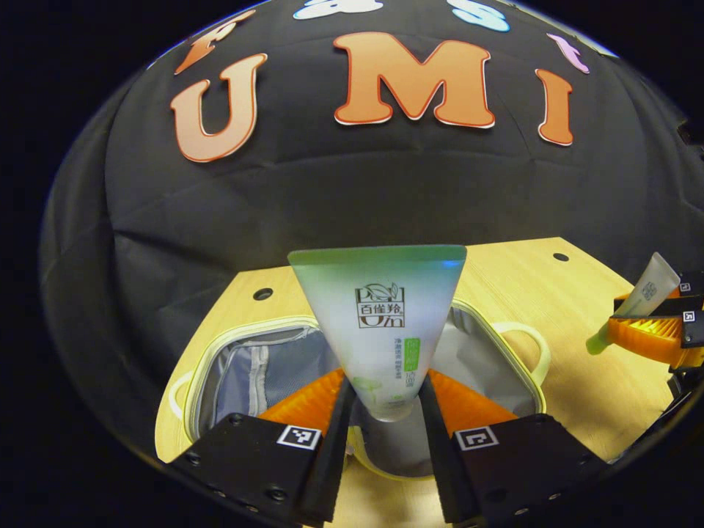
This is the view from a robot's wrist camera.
what is distance of the large skin care tube at pixel x=381, y=322 to the camera
Roughly is fine. Reply in plain English.
The depth is 76 mm.
How far is the spot at x=391, y=381 from me, looking through this camera? Roughly is fine. Reply in plain English.
Maybe 96 mm.
How much greater is the camera distance to the spot at x=445, y=224 than to the spot at x=573, y=321? Roughly is fine. Reply in plain English.
by 285 mm
Pick the nearer of the spot at x=411, y=127 and the spot at x=307, y=380. Reply in plain English.
The spot at x=307, y=380 is in front.
I'd like to know which is nearer the camera: the spot at x=457, y=215 or the spot at x=345, y=292. Reply in plain English.
The spot at x=345, y=292 sits closer.
how far between the spot at x=307, y=380 and the large skin care tube at pixel x=381, y=322
Roughly is fine. Reply in plain English.
Just about 275 mm.
